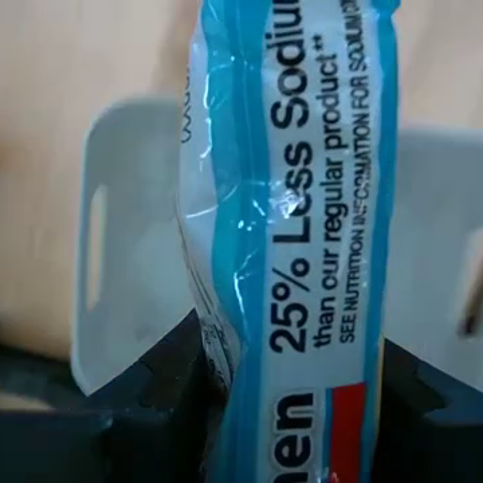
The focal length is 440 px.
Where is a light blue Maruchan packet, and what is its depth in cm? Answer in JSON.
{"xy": [289, 230], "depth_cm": 5.7}
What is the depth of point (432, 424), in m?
0.055
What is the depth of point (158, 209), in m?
0.266
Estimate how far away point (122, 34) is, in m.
0.245
